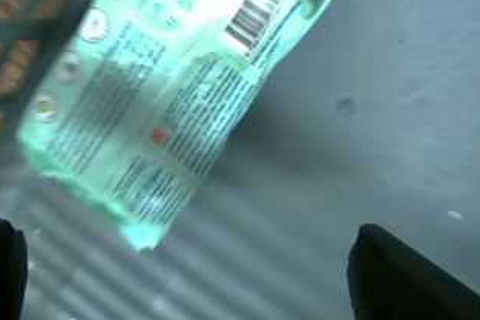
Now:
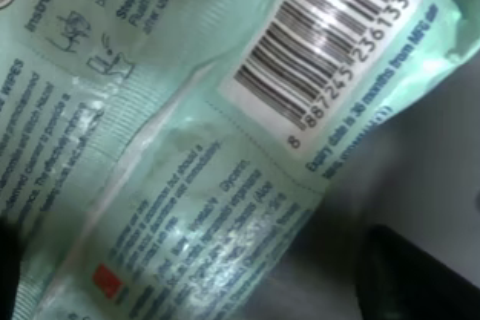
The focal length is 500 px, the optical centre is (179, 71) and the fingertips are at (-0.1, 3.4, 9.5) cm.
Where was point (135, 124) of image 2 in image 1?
[180, 54]
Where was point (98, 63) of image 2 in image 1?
[167, 24]
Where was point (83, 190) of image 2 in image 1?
[151, 87]
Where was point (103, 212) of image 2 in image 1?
[159, 97]
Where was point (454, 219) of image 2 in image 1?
[328, 117]
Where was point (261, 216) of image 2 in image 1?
[233, 88]
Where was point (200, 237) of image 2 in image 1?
[207, 102]
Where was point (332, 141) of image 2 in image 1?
[261, 51]
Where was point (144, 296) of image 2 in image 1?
[177, 138]
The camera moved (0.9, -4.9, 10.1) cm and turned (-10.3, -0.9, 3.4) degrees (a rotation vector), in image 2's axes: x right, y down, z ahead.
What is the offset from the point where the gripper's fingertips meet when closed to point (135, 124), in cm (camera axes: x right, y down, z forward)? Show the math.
In image 1: (180, 54)
Lens distortion: small
Without the rotation = (180, 54) rotated by (10.3, 0.9, -3.4) degrees = (184, -38)
Shift in y = -38 − 124 = -162 px
Pixels from centre = -38 − 71 = -109 px
Depth = (focal length × move down − pixels from centre × move ahead) / shift = (500 × (-4.9) − (-109) × 10.1) / (-162) = (-2450 − (-1100.9)) / (-162) = -1349.1 / (-162) = 8.3 cm
Right of the camera = (x − centre x) × depth / focal length = (135 − 179) × 8.3 / 500 = -0.7 cm
Down from the camera = (y − centre y) × depth / focal length = (124 − 71) × 8.3 / 500 = 0.9 cm
From the fingertips = (right, down, depth) − fingertips = (-0.7, 0.9, 8.3) − (-0.1, 3.4, 9.5) = (-0.6, -2.5, -1.2) cm
If I closed now, would that point be between the fingertips? no
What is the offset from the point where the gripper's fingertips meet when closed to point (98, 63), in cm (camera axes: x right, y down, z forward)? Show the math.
In image 1: (167, 24)
Lens distortion: small
Without the rotation = (167, 24) rotated by (10.3, 0.9, -3.4) degrees = (169, -69)
Shift in y = -69 − 63 = -132 px
Pixels from centre = -69 − 71 = -140 px
Depth = (focal length × move down − pixels from centre × move ahead) / shift = (500 × (-4.9) − (-140) × 10.1) / (-132) = (-2450 − (-1414)) / (-132) = -1036 / (-132) = 7.8 cm
Right of the camera = (x − centre x) × depth / focal length = (98 − 179) × 7.8 / 500 = -1.3 cm
Down from the camera = (y − centre y) × depth / focal length = (63 − 71) × 7.8 / 500 = -0.1 cm
From the fingertips = (right, down, depth) − fingertips = (-1.3, -0.1, 7.8) − (-0.1, 3.4, 9.5) = (-1.2, -3.5, -1.7) cm
If I closed now, would that point be between the fingertips? no
